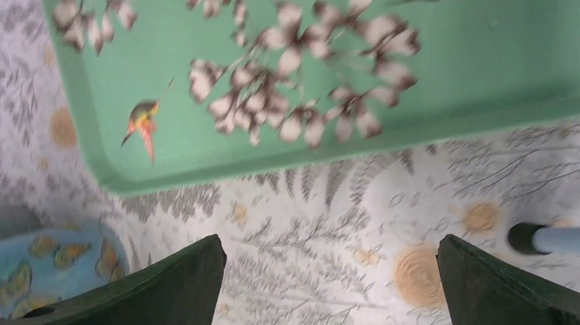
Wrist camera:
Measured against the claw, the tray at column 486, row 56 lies right.
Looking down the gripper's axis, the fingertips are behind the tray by 0.120 m.
